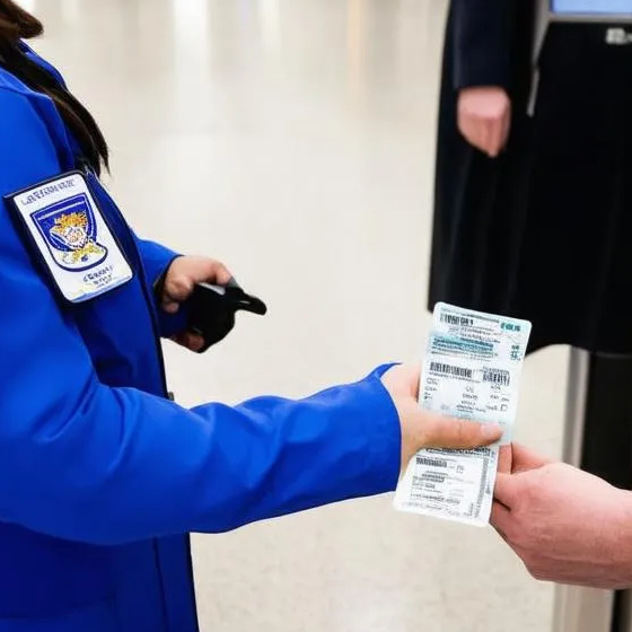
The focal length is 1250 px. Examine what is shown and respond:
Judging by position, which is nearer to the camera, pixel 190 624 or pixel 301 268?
pixel 190 624

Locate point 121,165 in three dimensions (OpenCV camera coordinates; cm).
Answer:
(-82, -64, 540)

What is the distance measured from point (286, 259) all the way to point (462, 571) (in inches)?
75.7

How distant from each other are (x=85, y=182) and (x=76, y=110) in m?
0.15

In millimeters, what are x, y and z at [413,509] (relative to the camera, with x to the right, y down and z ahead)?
(81, 162, 1036)

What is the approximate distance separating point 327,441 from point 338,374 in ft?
8.39

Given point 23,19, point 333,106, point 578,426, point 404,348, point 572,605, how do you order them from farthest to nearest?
point 333,106 > point 404,348 > point 578,426 > point 572,605 > point 23,19

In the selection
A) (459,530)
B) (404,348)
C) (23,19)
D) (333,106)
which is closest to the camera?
(23,19)

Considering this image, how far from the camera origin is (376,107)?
653 centimetres

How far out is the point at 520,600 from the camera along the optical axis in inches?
103

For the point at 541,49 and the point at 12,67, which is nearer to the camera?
the point at 12,67

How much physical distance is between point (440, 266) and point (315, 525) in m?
0.74

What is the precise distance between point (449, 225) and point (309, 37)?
603 cm

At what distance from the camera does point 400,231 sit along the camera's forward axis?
15.4 feet

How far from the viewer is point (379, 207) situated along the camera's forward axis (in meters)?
4.97

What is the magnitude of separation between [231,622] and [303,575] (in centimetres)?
22

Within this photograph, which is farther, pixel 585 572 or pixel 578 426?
pixel 578 426

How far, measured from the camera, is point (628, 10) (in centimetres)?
213

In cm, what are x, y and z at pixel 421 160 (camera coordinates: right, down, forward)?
(48, -70, 565)

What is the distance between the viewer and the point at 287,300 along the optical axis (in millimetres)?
4050

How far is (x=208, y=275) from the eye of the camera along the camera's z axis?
143 centimetres

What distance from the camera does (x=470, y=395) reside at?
3.51 feet

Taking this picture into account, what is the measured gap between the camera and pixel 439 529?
2866mm
